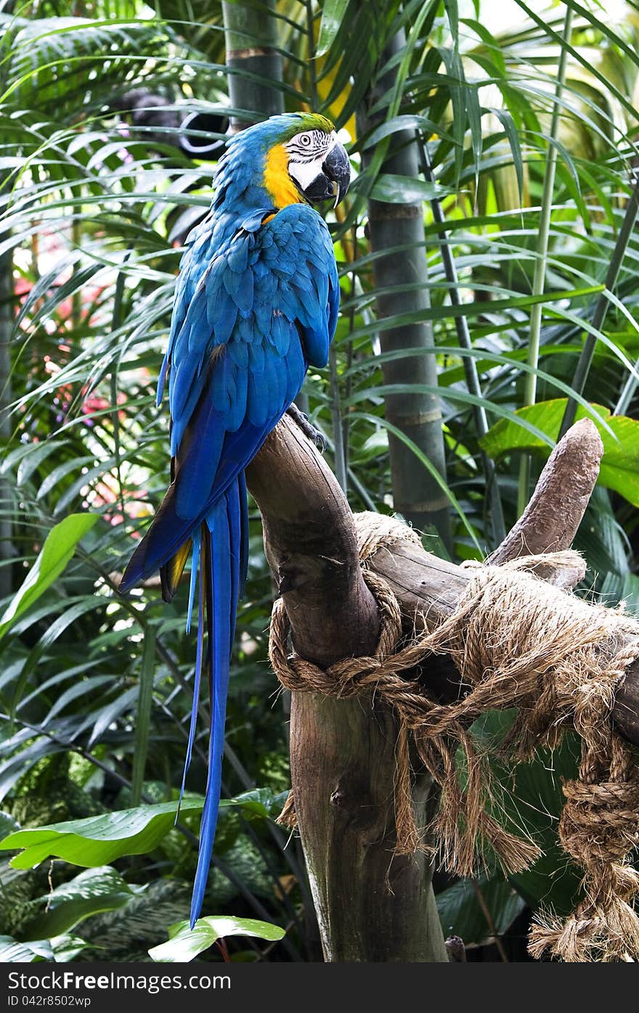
Query: Is the green leaf at (209, 935) farther from the camera than the bamboo stalk at (406, 337), or is it the other way around?
Result: the bamboo stalk
Query: The spot at (364, 631) or the spot at (536, 800): which one is farther away from the camera?
Result: the spot at (536, 800)
Query: Which one is deeper in the image, the spot at (534, 793) or the spot at (439, 630)?
Result: the spot at (534, 793)
Query: The green leaf at (209, 935) is how far from the bamboo stalk at (406, 337)?
Result: 0.82 m
